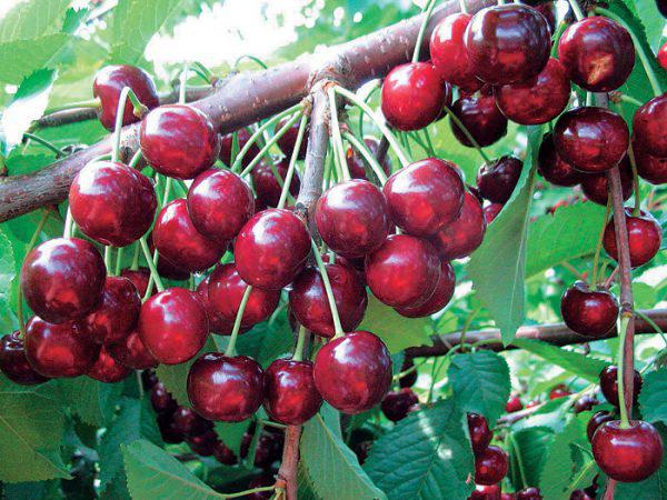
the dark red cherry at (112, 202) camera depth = 0.279 m
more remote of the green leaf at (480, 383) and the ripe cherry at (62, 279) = The green leaf
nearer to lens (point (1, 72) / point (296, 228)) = Point (296, 228)
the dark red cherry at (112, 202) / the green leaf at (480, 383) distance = 0.227 m
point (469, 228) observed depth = 0.290 m
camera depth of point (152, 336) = 0.290 m
